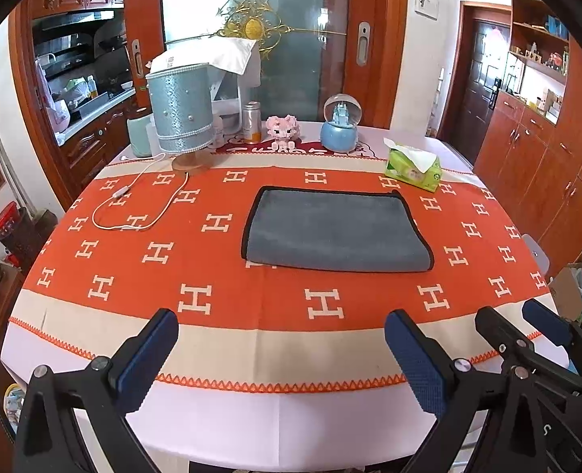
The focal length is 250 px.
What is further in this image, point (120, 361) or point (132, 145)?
point (132, 145)

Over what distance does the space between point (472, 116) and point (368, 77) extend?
272.8cm

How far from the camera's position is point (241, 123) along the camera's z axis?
0.640 meters

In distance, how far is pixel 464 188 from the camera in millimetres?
556

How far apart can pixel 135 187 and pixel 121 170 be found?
0.445 feet

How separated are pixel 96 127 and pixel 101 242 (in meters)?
1.452

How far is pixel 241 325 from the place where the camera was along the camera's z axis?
0.950ft

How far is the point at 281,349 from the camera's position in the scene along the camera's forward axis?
0.271m

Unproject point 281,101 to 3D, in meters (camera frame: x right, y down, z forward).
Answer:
(-0.029, -0.485, 0.794)

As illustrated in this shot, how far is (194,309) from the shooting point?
30.0 centimetres

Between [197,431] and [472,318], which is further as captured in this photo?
[472,318]

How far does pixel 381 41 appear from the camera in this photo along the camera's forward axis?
0.578 m

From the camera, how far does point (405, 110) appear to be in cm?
74.9

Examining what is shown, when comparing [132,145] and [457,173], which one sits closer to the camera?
[132,145]

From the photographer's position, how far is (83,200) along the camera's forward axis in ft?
1.510

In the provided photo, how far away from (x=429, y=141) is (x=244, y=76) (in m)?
0.679

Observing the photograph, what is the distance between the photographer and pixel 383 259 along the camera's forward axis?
0.351 metres

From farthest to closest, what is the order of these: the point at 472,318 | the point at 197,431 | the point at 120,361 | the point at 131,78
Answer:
1. the point at 131,78
2. the point at 472,318
3. the point at 197,431
4. the point at 120,361

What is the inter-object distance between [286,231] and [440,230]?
12.12 inches

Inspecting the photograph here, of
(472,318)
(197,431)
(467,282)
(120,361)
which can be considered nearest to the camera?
(120,361)

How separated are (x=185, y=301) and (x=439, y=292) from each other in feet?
1.242

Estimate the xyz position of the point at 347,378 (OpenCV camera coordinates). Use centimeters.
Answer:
(6.8, 16.4, 24.7)

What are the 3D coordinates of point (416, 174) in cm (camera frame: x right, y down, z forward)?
(28.7, -14.2, 50.2)
